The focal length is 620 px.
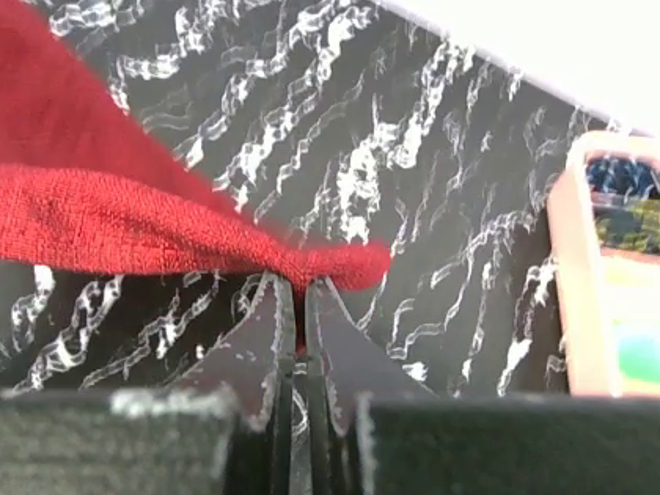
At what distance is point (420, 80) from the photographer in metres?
0.73

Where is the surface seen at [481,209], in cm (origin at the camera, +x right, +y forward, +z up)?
(16.0, 65.5, 4.1)

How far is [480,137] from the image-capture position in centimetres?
70.1

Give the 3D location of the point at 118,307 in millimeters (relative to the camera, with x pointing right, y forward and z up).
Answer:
(-188, 544, -53)

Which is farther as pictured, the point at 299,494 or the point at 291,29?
the point at 291,29

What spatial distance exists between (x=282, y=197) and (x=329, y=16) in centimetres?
27.8

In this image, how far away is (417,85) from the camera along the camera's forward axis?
0.72 m

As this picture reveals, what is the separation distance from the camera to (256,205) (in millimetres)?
614

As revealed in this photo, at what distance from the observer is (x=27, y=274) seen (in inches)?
21.38

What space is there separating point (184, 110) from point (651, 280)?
492mm

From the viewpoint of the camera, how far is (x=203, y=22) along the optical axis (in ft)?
2.35

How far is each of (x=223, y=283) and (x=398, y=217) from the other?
0.19 metres

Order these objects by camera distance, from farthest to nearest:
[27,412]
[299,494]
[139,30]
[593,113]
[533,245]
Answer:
[593,113]
[139,30]
[533,245]
[299,494]
[27,412]

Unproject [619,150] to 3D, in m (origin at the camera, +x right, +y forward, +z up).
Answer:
(0.291, 0.620, 0.098)

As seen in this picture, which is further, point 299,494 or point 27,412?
point 299,494

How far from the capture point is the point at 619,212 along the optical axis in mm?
600

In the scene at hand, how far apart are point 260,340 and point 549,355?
0.54 m

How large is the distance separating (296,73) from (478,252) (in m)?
0.29

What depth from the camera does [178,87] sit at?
2.185 feet

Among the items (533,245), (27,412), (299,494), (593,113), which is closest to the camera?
(27,412)

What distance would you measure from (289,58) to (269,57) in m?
0.02

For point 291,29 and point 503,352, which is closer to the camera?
point 503,352

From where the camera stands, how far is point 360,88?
707 mm
